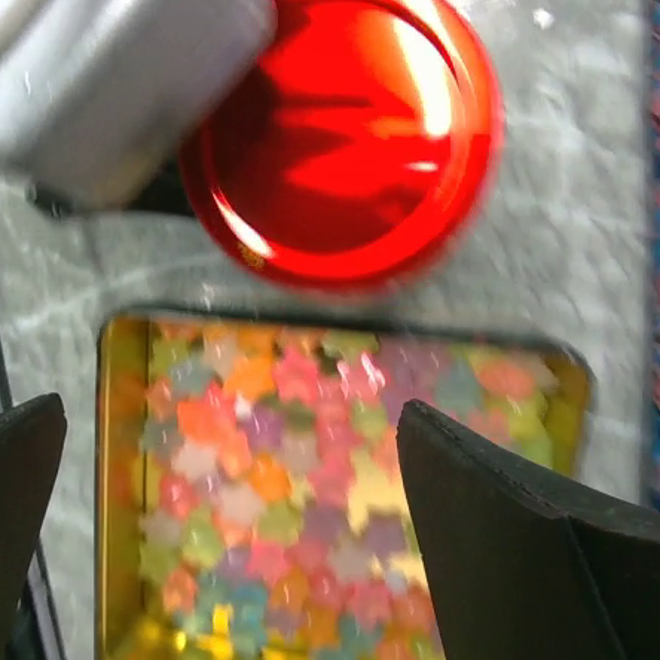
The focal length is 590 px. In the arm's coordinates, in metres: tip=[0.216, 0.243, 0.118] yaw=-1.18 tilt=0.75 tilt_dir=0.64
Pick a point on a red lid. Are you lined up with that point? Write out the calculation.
Red lid: at (341, 167)
Where the gripper would land, going straight down: (291, 346)
Error right in the image: about 0.030 m
Error up in the image: about 0.057 m
Image right, in the arm's axes = (cos(yaw), sin(yaw)) = (cos(-1.18), sin(-1.18)) = (0.381, -0.925)
Image up, in the arm's axes = (-sin(yaw), cos(yaw)) = (0.925, 0.381)
Move = error right * image right + error up * image up = 0.030 * (0.381, -0.925) + 0.057 * (0.925, 0.381) = (0.064, -0.006) m
Goal = tip + move = (0.216, 0.243) + (0.064, -0.006) = (0.280, 0.237) m
Distance to move = sqrt(0.064^2 + (-0.006)^2) = 0.064 m
Lined up (within 0.02 m)? 0.064 >= 0.02, so no
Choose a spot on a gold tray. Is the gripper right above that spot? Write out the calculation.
Gold tray: at (144, 657)
Where the gripper would land, going straight down: (291, 346)
Error right in the image: about -0.062 m
Error up in the image: about -0.144 m
Image right, in the arm's axes = (cos(yaw), sin(yaw)) = (cos(-1.18), sin(-1.18)) = (0.381, -0.925)
Image up, in the arm's axes = (-sin(yaw), cos(yaw)) = (0.925, 0.381)
Move = error right * image right + error up * image up = -0.062 * (0.381, -0.925) + (-0.144) * (0.925, 0.381) = (-0.157, 0.002) m
Goal = tip + move = (0.216, 0.243) + (-0.157, 0.002) = (0.059, 0.245) m
Distance to move = sqrt((-0.157)^2 + 0.002^2) = 0.157 m
Lined up (within 0.02 m)? 0.157 >= 0.02, so no
